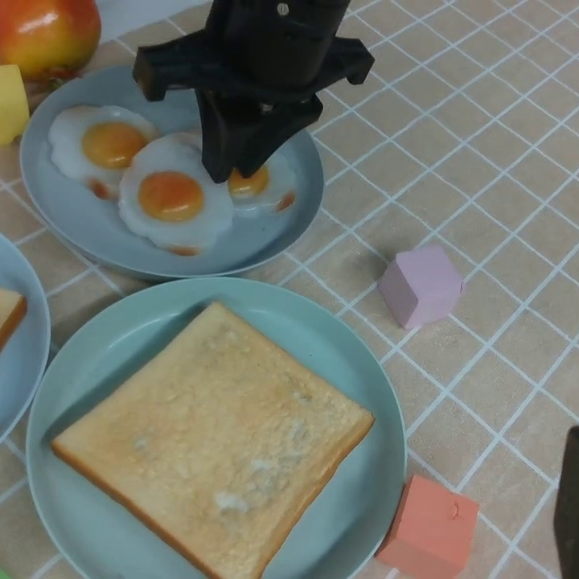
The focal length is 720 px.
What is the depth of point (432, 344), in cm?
45.2
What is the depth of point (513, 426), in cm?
43.0
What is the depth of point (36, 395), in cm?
34.7
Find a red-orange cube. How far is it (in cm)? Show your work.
Location: (425, 548)
Edges: (395, 517), (470, 550)
Apparent size = √((470 − 395)² + (550 − 517)²) = 82 px
True size ≈ 3.9 cm
Distance from the camera = focal length × true size / apparent size = 720 × 3.9 / 82 = 34.2 cm
